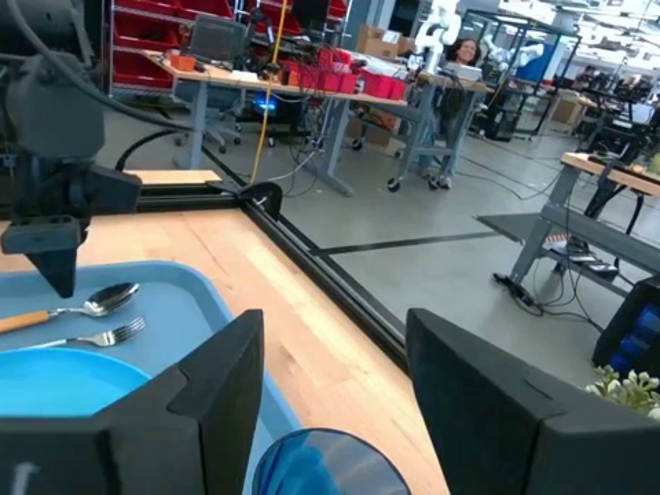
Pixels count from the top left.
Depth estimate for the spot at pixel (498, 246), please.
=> About 334.4 centimetres.
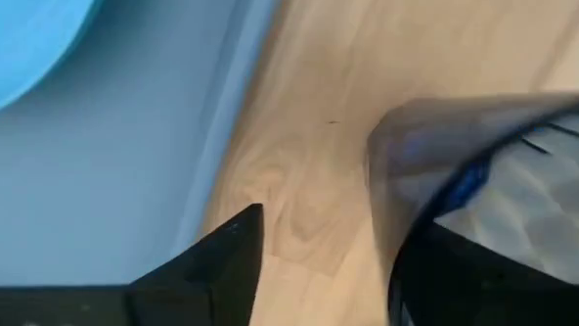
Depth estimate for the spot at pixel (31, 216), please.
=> About 19.9 centimetres.
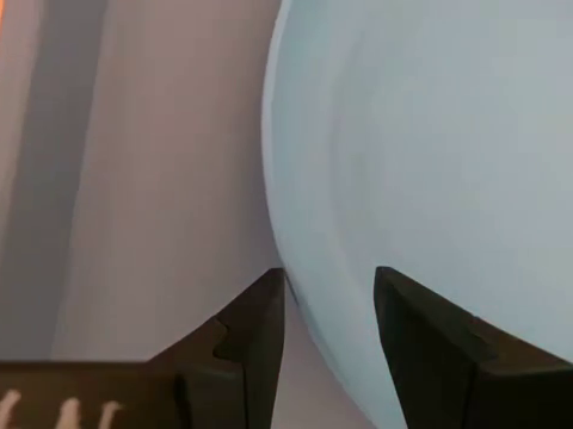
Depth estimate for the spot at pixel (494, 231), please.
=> About 15.5 centimetres.
